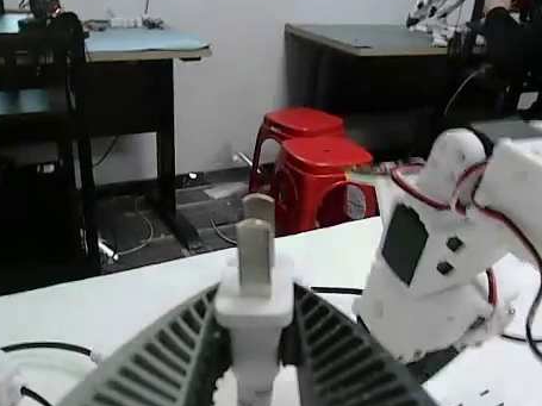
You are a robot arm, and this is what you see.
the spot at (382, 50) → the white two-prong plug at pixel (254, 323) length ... 1.82 m.
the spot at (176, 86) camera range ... 2.08 m.
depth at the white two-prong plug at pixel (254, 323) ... 0.11 m.
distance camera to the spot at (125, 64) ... 1.65 m.
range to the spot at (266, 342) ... 0.12 m.
